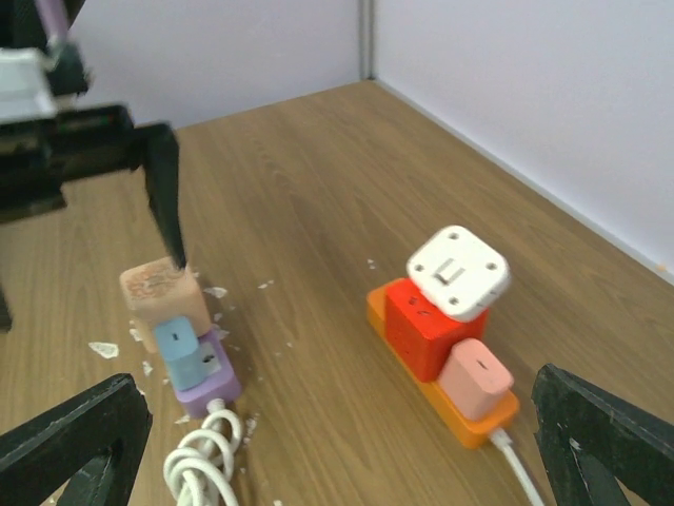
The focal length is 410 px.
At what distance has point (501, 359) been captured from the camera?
0.38 meters

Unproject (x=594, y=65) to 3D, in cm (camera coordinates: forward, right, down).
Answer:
(44.5, 27.9, -20.6)

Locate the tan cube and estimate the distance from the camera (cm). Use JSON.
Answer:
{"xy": [159, 288], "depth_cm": 33.6}

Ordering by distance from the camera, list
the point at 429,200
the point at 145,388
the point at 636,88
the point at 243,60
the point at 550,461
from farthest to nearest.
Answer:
the point at 243,60, the point at 429,200, the point at 636,88, the point at 145,388, the point at 550,461

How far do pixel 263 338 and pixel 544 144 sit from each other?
441 millimetres

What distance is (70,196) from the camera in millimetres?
598

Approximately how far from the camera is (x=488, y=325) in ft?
1.33

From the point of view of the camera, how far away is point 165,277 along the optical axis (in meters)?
0.35

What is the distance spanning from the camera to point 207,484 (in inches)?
11.32

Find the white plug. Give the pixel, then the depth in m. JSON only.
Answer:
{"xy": [460, 270], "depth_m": 0.299}

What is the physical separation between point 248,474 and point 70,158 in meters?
0.25

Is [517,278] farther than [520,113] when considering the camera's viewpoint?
No

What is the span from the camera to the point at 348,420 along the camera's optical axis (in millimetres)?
344

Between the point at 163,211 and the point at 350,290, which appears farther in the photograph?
the point at 350,290

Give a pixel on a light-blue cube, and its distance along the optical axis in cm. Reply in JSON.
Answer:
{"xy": [177, 349], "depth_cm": 31.5}

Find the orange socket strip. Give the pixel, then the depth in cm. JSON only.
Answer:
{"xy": [461, 420], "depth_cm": 30.9}

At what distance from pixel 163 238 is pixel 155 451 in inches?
7.37

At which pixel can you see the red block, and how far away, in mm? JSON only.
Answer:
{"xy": [427, 322], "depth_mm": 299}

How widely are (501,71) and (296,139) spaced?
325 millimetres

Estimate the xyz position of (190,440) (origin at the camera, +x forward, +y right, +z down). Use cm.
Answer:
(30.9, -11.2, 14.0)

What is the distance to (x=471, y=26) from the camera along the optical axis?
58.3 cm

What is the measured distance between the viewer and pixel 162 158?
25.0 centimetres

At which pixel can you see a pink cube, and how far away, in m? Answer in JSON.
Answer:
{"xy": [476, 377], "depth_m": 0.284}
